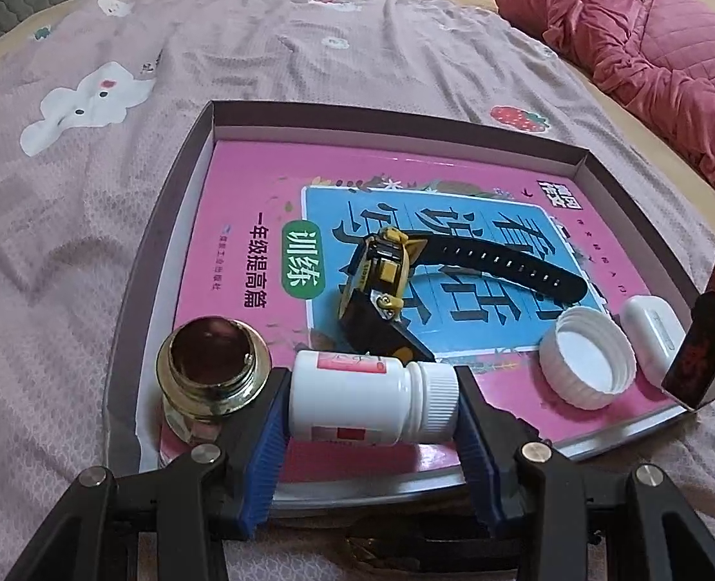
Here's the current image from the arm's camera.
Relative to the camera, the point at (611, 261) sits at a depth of 9 inches.
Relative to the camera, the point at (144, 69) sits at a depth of 12 inches.
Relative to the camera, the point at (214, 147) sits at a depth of 9 inches.
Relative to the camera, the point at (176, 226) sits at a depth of 7 inches.
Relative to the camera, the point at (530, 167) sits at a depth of 11 inches.
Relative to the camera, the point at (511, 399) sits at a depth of 6 inches.
